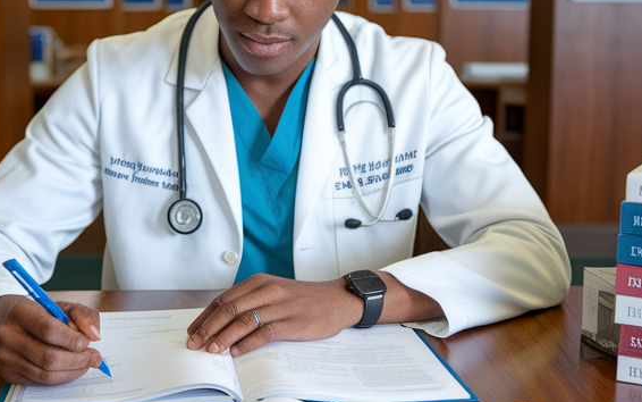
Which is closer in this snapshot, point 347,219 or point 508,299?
point 508,299

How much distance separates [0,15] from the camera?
3.75 metres

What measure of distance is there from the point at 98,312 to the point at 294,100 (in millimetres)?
625

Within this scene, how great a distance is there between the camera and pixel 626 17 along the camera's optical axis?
406 centimetres

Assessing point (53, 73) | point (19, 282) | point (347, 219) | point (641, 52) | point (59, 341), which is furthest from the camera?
point (53, 73)

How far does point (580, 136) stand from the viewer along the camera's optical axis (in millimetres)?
4228

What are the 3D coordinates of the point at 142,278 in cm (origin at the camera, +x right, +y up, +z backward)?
(-33, -14, -152)

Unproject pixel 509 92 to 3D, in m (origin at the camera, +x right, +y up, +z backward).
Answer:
(1.17, 0.69, -5.27)

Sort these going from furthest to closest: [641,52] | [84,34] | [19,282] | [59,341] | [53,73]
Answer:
1. [84,34]
2. [53,73]
3. [641,52]
4. [19,282]
5. [59,341]

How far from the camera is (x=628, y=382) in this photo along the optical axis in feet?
3.32

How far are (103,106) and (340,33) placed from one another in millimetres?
477

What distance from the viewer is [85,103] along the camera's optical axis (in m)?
1.50

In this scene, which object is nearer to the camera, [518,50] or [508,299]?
[508,299]

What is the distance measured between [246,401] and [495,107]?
4819mm

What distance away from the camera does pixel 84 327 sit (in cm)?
98

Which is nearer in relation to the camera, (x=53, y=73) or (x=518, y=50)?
(x=53, y=73)

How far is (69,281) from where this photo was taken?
364 cm

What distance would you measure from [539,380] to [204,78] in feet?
2.73

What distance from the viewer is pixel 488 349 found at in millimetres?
1114

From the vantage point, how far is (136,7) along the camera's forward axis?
867cm

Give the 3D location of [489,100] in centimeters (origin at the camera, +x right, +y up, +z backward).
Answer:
(111, 68, -559)

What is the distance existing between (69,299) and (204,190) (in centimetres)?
34

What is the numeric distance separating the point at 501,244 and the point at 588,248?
131 inches
